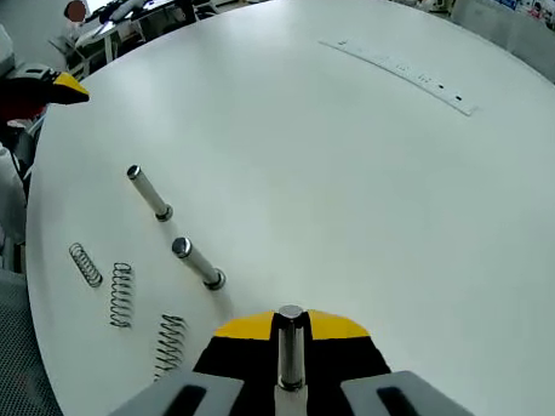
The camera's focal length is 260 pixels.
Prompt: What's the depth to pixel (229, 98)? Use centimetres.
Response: 30.5 cm.

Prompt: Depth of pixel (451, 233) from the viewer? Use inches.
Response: 6.9 in.

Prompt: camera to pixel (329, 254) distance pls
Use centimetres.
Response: 18.1 cm.

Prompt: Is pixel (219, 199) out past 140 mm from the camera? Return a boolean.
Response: True

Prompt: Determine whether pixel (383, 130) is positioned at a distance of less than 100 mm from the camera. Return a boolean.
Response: False

